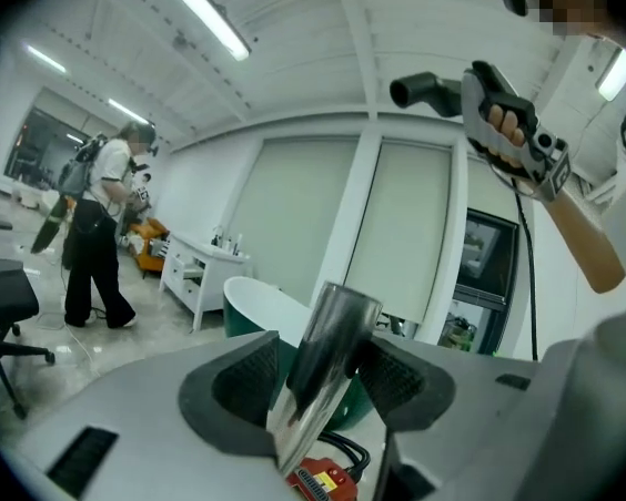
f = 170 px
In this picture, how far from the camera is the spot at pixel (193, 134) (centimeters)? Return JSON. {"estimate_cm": 297.4}
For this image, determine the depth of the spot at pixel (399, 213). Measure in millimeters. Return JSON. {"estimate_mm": 1486}
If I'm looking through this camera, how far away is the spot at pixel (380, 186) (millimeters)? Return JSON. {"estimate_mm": 1596}
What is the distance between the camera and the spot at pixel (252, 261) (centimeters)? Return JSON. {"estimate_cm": 201.3}
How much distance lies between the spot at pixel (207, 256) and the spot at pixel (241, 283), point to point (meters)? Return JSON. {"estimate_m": 0.482}
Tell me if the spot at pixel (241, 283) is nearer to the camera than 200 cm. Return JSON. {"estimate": true}
